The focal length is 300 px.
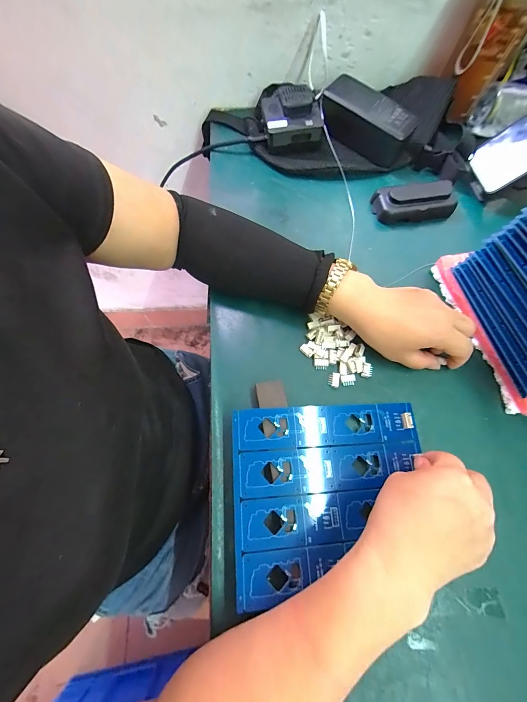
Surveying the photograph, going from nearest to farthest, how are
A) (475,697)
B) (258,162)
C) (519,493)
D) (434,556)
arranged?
(434,556) < (475,697) < (519,493) < (258,162)

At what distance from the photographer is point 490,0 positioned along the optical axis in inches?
13.01

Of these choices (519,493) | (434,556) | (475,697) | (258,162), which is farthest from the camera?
(258,162)

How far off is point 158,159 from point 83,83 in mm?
137

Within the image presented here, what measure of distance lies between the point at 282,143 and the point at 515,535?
535 mm

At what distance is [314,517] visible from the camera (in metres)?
0.267

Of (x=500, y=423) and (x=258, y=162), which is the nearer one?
(x=500, y=423)

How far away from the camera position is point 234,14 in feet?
1.233

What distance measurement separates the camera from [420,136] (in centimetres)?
44.6

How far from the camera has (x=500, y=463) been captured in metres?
0.305

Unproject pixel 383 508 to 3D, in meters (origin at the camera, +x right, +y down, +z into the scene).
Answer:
(0.089, 0.117, 0.220)

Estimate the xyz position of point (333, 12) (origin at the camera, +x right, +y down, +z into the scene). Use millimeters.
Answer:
(90, -436, 381)

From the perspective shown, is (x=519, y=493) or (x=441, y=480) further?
(x=519, y=493)

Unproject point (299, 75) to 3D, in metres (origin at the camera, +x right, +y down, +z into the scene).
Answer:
(0.054, -0.420, 0.452)

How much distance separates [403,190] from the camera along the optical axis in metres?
0.382

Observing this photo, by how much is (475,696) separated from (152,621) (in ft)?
1.209

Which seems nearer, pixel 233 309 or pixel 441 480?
pixel 441 480

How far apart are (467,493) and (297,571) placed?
0.490 ft

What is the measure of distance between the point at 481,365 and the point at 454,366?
4.8 cm

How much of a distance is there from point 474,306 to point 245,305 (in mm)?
258

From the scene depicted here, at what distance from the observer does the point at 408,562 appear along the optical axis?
19.5 cm

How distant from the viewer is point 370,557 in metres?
0.205

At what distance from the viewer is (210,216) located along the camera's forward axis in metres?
0.316
